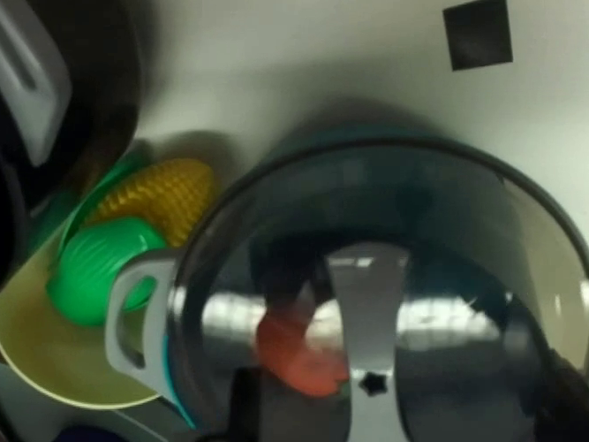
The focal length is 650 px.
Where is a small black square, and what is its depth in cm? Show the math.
Pixel: (479, 34)
Edges: (447, 38), (508, 28)
Apparent span = sqrt((508 - 447)^2 + (38 - 28)^2) = 62 px
Real span: about 1.8 cm
Depth = focal length * real span / apparent span = 650 * 1.8 / 62 = 18.9 cm
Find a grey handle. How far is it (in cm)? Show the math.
Pixel: (153, 267)
Edges: (105, 325), (165, 326)
Apparent span = sqrt((165 - 105)^2 + (326 - 325)^2) = 60 px
Real span: about 1.7 cm
Depth = focal length * real span / apparent span = 650 * 1.7 / 60 = 18.4 cm
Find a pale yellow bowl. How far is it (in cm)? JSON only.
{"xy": [50, 348], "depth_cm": 23.9}
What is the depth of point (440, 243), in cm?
15.0
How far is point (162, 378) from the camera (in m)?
0.207
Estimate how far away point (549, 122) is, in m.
0.213
